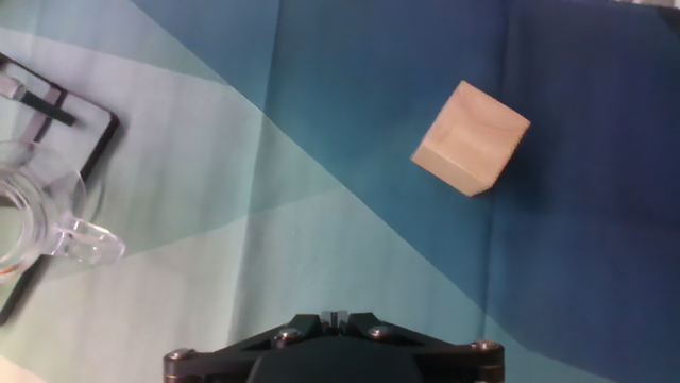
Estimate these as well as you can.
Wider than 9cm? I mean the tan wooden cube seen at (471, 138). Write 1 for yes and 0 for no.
0
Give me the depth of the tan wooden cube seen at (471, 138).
About 35.9cm
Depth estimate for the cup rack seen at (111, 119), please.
About 40.8cm
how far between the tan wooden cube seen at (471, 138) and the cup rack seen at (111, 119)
About 29.7cm
